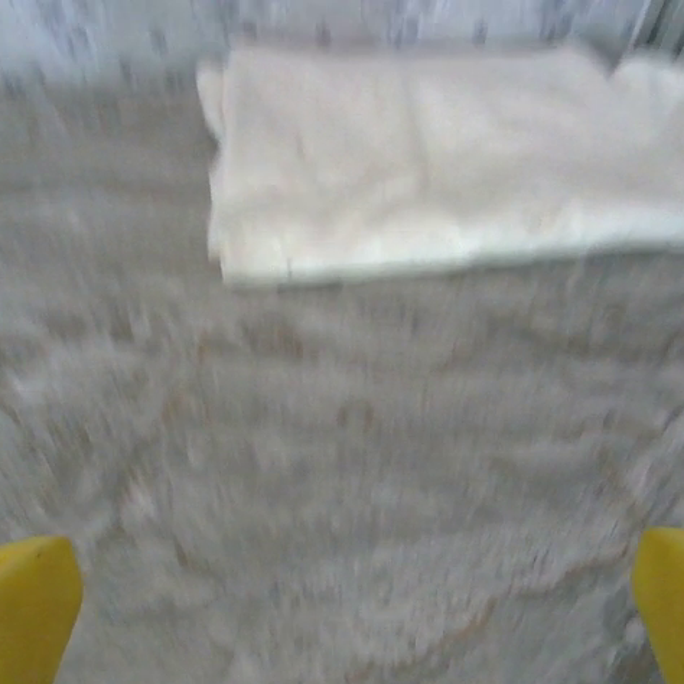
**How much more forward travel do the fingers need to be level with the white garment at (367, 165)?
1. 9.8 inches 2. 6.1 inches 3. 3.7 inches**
1

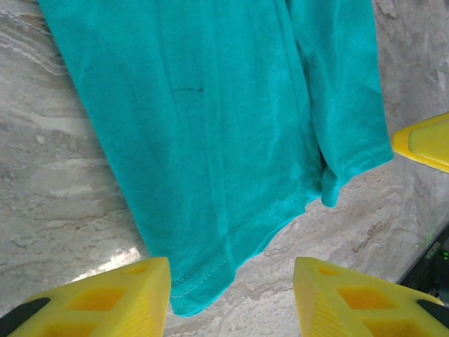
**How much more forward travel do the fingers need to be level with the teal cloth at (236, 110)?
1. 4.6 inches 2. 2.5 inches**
2

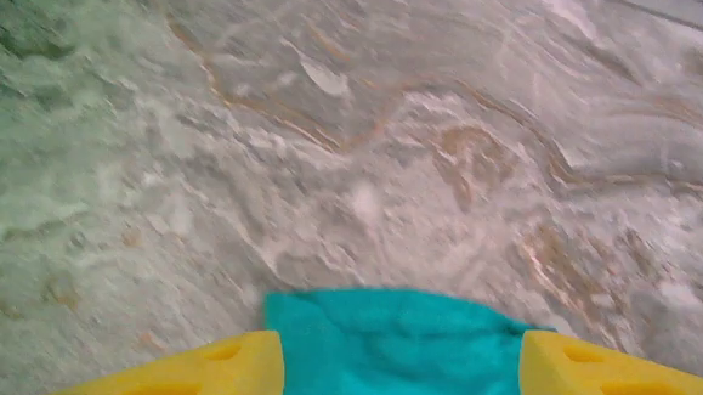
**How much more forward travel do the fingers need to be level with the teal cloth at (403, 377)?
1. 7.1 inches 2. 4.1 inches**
2

